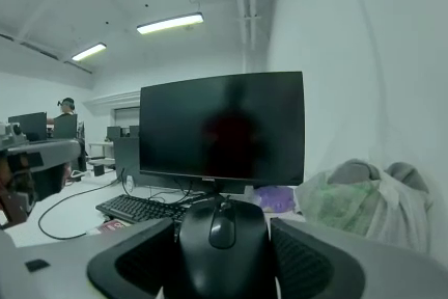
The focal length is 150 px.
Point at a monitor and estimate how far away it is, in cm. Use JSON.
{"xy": [221, 130], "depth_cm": 52.0}
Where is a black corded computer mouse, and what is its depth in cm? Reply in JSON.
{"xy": [221, 281], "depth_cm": 6.2}
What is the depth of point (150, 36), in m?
3.199
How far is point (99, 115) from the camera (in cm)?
461.2
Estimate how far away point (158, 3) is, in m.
2.269
